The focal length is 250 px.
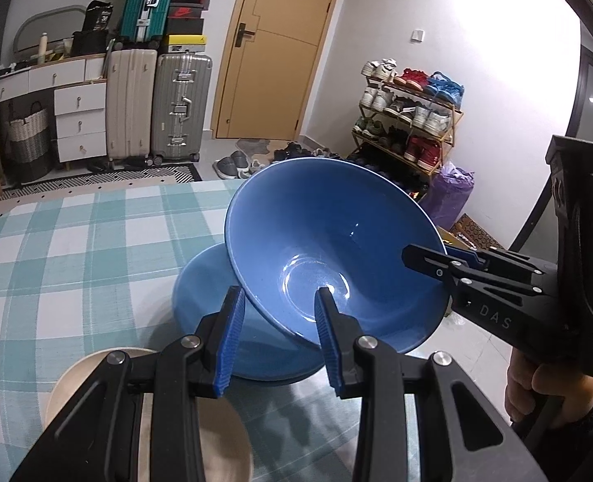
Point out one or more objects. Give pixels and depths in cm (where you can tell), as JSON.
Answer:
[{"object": "beige bowl", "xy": [74, 386]}, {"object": "table", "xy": [58, 249]}, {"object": "blue plate", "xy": [206, 287], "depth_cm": 31.9}]

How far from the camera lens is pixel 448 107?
142.4 cm

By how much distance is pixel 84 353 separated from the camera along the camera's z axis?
0.805ft

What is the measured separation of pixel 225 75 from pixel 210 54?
30.5 centimetres

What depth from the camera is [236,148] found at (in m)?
2.44

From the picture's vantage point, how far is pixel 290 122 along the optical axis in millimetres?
2976

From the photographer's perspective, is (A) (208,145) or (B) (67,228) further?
(A) (208,145)

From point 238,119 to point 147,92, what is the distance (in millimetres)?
1293

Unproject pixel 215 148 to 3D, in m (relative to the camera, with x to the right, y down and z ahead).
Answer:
(-0.810, -0.923, 2.325)

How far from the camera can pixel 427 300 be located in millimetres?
159

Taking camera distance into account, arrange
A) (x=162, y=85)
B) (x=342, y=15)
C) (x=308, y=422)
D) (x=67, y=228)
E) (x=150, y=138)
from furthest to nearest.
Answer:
(x=342, y=15), (x=150, y=138), (x=162, y=85), (x=67, y=228), (x=308, y=422)

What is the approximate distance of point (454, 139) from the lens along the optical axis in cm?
161.6

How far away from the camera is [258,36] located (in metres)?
1.99

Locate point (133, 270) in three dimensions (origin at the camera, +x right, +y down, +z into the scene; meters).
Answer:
(-0.286, 0.056, 0.380)

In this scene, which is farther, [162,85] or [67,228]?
[162,85]

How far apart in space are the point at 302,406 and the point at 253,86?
289.2 cm

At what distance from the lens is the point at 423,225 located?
0.661ft

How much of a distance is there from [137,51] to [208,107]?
1184mm
